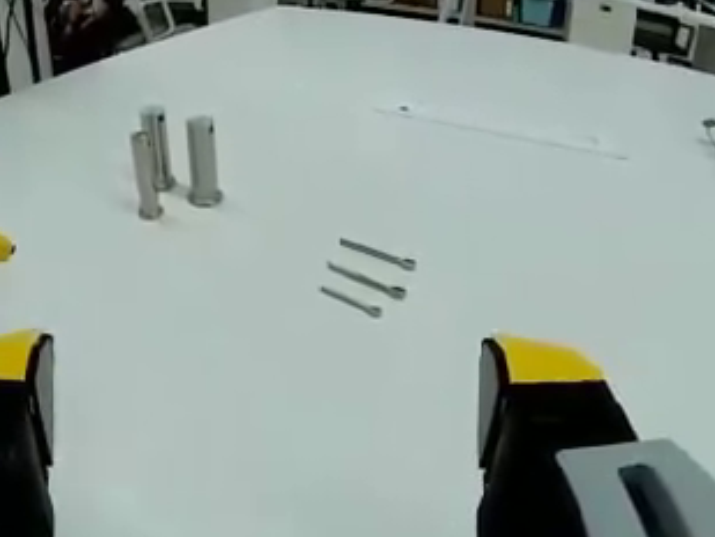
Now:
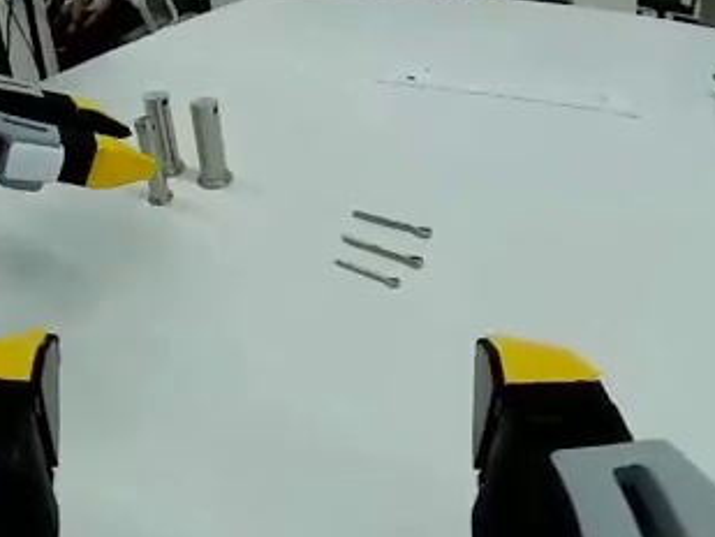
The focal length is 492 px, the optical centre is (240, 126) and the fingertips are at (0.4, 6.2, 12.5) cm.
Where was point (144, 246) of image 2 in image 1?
[135, 258]
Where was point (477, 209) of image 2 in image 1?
[463, 243]
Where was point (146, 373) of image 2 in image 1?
[135, 383]
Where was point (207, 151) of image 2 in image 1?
[199, 169]
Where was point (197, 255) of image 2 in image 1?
[187, 271]
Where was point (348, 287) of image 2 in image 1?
[332, 313]
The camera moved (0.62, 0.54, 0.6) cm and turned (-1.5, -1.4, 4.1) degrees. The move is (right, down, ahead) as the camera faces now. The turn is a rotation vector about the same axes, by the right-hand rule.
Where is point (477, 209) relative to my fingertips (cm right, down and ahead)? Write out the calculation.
In image 1: (463, 243)
Lens distortion: too large to triangulate
Depth by eye ≈ 28.9 cm
Right of the camera ≈ 15.4 cm
Down from the camera ≈ 5.3 cm
From the fingertips = (right, down, depth) - fingertips = (15.4, 5.3, 28.9) - (0.4, 6.2, 12.5) = (15.0, -0.9, 16.4) cm
Is that point where the fingertips would close? no
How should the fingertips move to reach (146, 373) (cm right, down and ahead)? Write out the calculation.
In image 1: (135, 383)
Lens distortion: too large to triangulate
Depth by eye ≈ 20.3 cm
Right of the camera ≈ -4.3 cm
Down from the camera ≈ 11.4 cm
From the fingertips = (right, down, depth) - fingertips = (-4.3, 11.4, 20.3) - (0.4, 6.2, 12.5) = (-4.7, 5.2, 7.8) cm
Is that point where the fingertips would close? no
